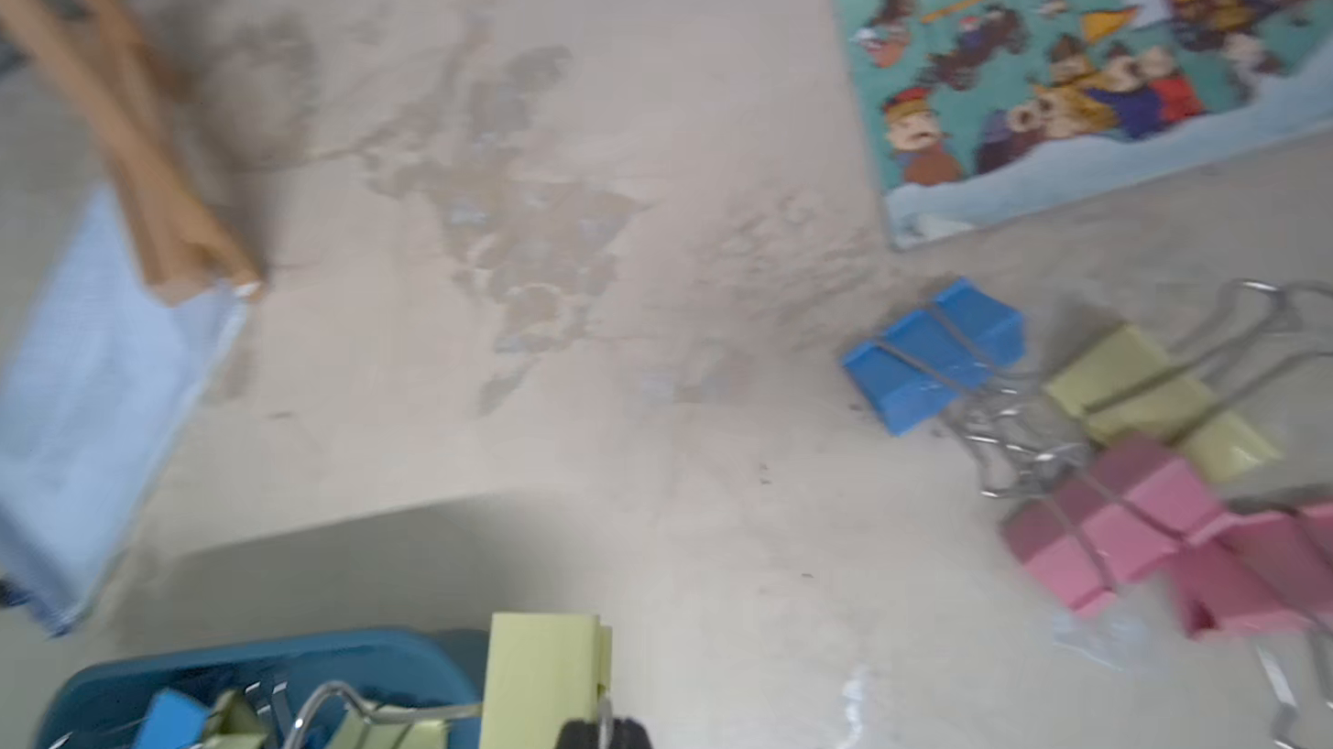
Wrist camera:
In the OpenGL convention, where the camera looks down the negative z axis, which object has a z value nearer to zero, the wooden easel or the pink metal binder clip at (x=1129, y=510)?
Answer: the pink metal binder clip
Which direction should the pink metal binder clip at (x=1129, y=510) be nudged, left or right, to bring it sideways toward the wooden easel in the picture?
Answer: left
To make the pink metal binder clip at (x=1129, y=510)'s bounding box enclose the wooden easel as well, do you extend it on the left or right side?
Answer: left
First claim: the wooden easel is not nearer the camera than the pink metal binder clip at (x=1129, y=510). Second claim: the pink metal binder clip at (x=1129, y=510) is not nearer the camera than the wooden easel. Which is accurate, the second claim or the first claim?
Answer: the first claim
